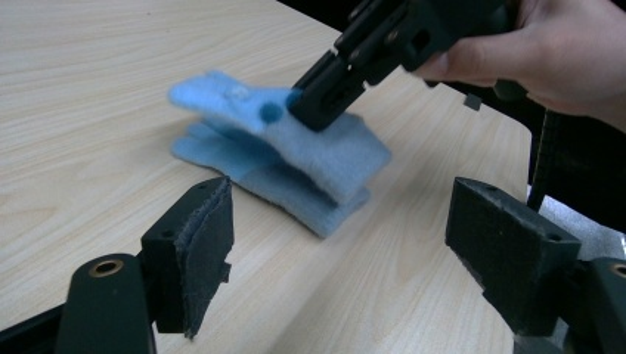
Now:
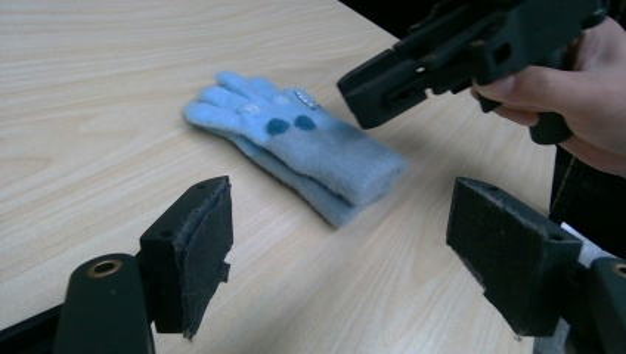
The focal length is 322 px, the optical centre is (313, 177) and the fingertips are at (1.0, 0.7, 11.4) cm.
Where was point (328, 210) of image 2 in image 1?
[314, 222]
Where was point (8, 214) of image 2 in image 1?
[22, 263]
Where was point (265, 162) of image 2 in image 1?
[252, 185]
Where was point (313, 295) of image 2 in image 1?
[306, 303]
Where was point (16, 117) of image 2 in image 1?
[20, 172]
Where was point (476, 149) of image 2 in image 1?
[453, 146]
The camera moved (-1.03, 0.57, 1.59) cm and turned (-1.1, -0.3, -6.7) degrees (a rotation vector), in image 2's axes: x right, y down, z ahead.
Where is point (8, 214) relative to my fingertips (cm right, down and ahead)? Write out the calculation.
Same point in image 1: (22, 263)
Lens distortion: small, but the point shifts too little to triangulate reliably
Depth ≈ 12.7 cm
Right of the camera ≈ -12.2 cm
Down from the camera ≈ 1.5 cm
From the fingertips = (right, down, depth) - fingertips = (-12.2, 1.5, 12.7) - (1.0, 0.7, 11.4) = (-13.2, 0.8, 1.3) cm
Between the fingers? no
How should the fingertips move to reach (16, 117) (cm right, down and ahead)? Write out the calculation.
Same point in image 1: (20, 172)
Lens distortion: small, but the point shifts too little to triangulate reliably
Depth ≈ 15.8 cm
Right of the camera = (x - centre x) * depth / focal length = (16 - 313) * 15.8 / 322 = -14.6 cm
Down from the camera = (y - centre y) * depth / focal length = (117 - 177) * 15.8 / 322 = -2.9 cm
From the fingertips = (right, down, depth) - fingertips = (-14.6, -2.9, 15.8) - (1.0, 0.7, 11.4) = (-15.6, -3.6, 4.4) cm
Between the fingers? no
